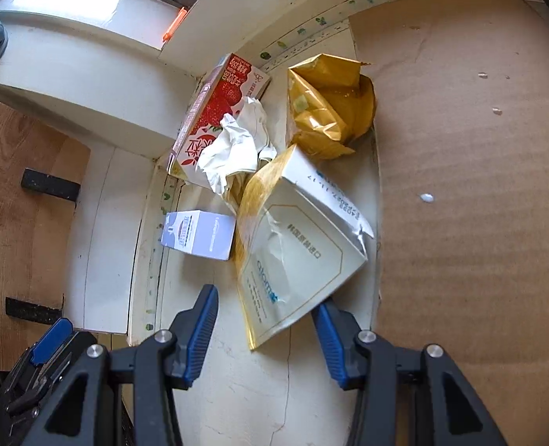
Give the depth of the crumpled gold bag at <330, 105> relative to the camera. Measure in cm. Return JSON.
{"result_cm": 10.5}
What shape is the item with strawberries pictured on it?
A rectangular box
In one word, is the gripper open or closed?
Open
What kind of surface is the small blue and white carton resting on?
A cream-coloured, cracked surface
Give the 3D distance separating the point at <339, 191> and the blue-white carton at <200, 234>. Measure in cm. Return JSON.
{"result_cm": 11.2}
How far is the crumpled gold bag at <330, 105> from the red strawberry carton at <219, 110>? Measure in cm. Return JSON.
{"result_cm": 13.8}
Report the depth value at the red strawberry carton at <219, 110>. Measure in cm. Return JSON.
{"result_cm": 20.6}
